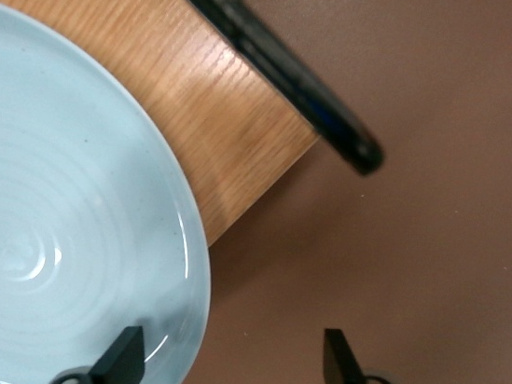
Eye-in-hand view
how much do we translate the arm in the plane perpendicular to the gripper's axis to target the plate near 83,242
0.065 m left, 0.047 m up
